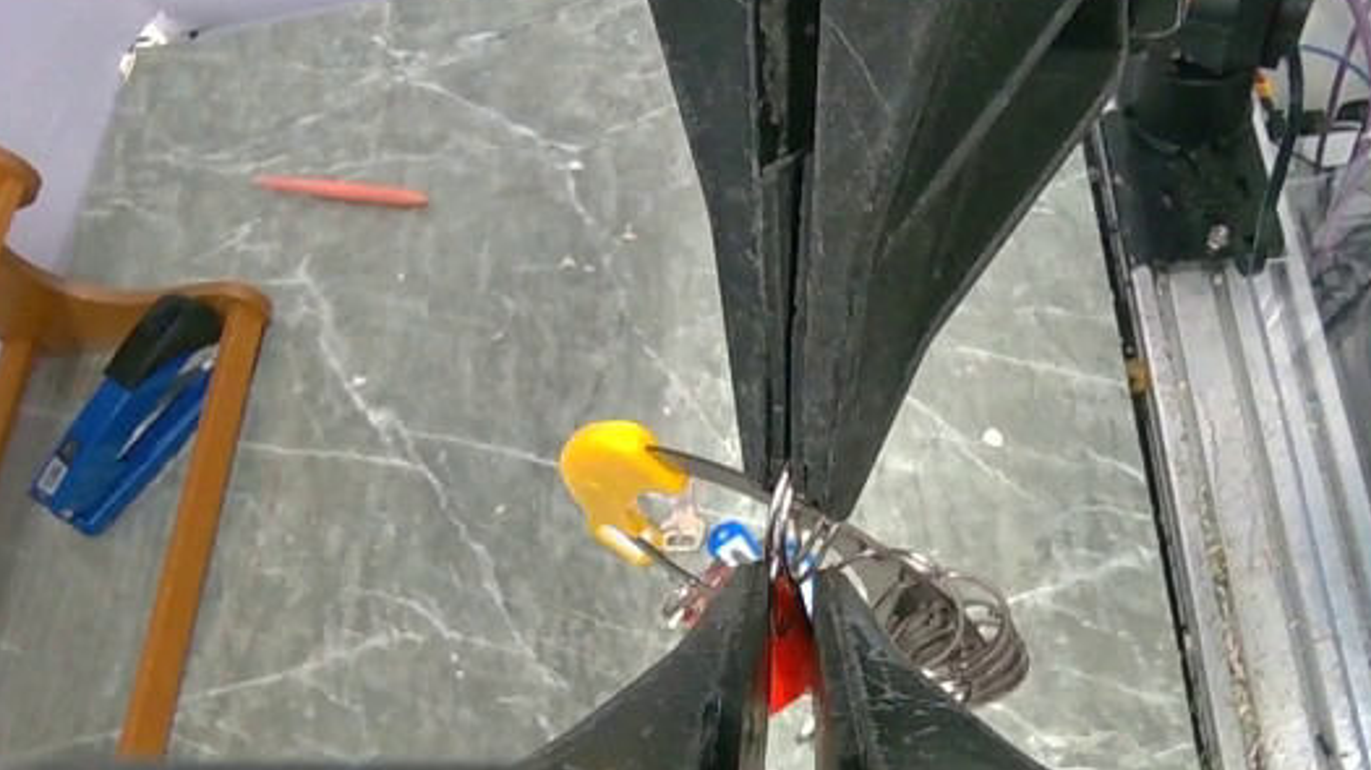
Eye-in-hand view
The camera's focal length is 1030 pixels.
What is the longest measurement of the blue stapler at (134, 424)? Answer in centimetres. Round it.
Probably 15 cm.
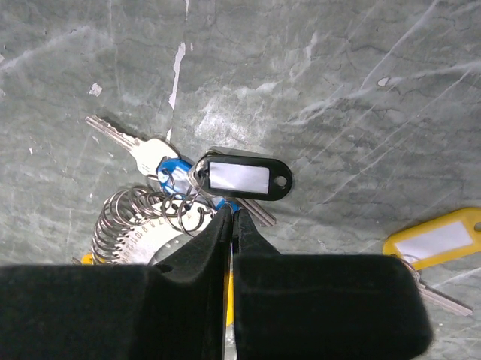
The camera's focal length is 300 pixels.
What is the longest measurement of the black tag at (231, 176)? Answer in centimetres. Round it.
Probably 5 cm.
